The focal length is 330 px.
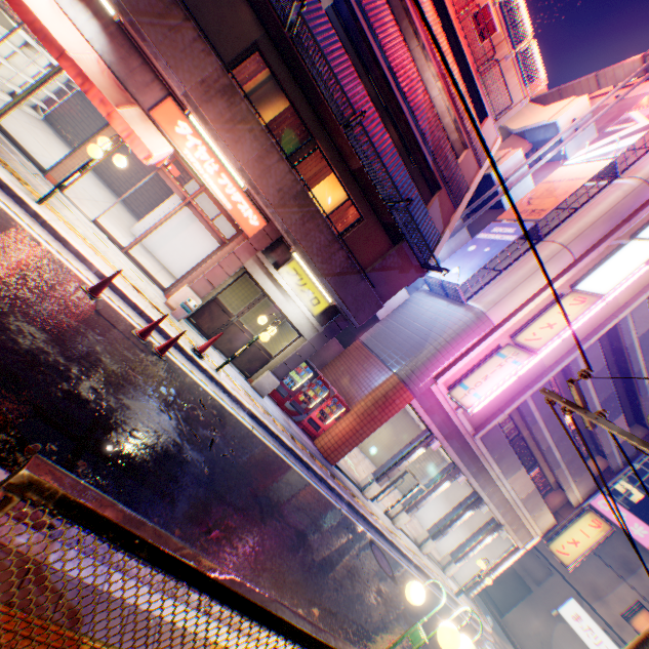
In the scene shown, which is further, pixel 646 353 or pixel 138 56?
pixel 646 353

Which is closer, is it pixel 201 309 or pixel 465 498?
pixel 201 309

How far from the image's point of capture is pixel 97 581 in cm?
314

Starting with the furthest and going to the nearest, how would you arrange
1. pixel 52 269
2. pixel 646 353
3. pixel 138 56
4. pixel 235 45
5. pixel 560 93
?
1. pixel 560 93
2. pixel 646 353
3. pixel 235 45
4. pixel 138 56
5. pixel 52 269

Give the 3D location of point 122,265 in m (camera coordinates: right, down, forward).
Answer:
(-5.75, -1.69, 9.36)

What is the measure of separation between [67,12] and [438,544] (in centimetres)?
2989

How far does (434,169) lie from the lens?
12474mm

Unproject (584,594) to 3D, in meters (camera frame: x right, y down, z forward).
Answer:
(18.81, 19.49, 23.64)

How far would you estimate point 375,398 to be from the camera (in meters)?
13.8

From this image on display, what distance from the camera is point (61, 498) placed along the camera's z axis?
984mm

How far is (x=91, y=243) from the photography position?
857 centimetres

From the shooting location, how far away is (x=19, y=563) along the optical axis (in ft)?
8.99

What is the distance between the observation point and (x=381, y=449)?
951 inches

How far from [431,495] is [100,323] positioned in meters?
16.0

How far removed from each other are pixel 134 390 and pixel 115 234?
6.98 meters

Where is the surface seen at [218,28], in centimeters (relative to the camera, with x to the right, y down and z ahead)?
(-285, -798, 886)

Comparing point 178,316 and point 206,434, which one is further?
point 178,316

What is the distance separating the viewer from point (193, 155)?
366 inches

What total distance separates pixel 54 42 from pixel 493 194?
19685 millimetres

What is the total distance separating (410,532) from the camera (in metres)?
18.4

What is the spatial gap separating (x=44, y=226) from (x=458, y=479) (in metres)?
18.1

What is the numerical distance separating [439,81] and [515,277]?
8.69 metres

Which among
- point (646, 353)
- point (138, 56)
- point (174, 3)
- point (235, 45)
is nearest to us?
point (174, 3)
